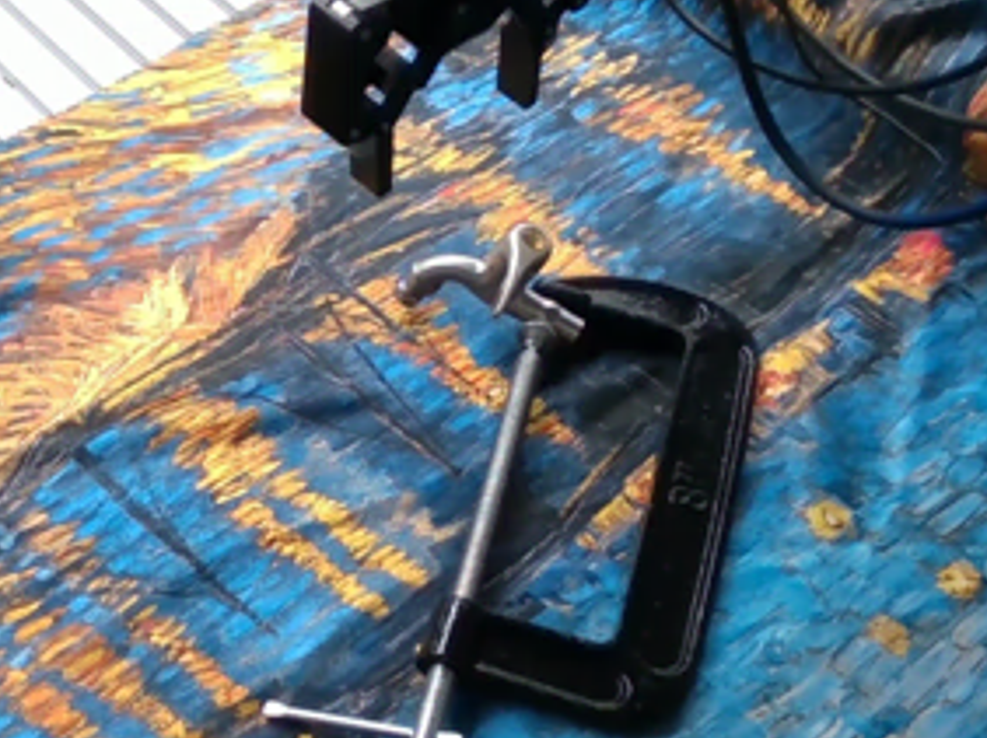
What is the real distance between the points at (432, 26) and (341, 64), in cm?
4.5
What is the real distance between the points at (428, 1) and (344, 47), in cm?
4.3
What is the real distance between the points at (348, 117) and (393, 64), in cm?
3.1
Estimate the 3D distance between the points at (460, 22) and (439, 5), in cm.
1.1
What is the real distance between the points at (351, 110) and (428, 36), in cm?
4.4
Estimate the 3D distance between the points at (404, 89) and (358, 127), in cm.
2.5
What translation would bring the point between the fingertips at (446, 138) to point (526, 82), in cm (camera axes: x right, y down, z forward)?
3.8, -2.7, 0.3
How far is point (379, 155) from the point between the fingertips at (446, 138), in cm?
5.5
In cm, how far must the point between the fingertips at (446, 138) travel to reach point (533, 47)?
5.7
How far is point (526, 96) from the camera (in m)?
0.758
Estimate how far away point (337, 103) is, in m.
0.668
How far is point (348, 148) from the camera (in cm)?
71.2
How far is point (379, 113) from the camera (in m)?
0.686
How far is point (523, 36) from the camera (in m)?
0.740
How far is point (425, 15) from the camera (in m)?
0.667
